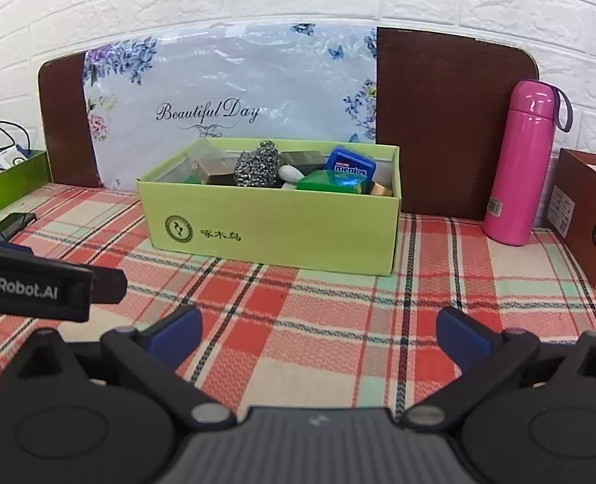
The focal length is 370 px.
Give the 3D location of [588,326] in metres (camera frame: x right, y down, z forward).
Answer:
(0.277, 0.087, 0.264)

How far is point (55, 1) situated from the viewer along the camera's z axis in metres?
0.471

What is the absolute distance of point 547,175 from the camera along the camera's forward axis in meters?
0.423

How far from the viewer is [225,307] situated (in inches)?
13.14

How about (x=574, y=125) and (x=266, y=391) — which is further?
(x=574, y=125)

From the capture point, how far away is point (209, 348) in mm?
288

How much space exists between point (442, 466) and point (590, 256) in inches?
15.96

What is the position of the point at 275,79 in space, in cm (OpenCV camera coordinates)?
(-3.1, -21.1, 44.6)

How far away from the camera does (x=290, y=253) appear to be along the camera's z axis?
373 mm

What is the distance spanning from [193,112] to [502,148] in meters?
0.422

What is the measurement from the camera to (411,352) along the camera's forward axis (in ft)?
0.915

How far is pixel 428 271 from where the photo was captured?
36.5cm

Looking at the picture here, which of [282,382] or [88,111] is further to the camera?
[88,111]

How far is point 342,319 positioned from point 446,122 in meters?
0.280

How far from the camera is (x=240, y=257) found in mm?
391

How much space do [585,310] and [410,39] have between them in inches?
14.46

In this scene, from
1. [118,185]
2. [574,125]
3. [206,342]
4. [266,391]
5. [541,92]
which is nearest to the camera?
[266,391]

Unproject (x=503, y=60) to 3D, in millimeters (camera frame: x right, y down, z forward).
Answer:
(252, -222, 358)

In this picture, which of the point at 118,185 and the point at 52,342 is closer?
the point at 52,342

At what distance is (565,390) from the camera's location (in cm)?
5.3

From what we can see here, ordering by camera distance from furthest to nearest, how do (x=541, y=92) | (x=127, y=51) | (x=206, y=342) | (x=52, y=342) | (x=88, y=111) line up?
(x=88, y=111)
(x=127, y=51)
(x=541, y=92)
(x=206, y=342)
(x=52, y=342)

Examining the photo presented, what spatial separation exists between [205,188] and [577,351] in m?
0.337

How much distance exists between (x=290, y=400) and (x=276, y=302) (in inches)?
4.28
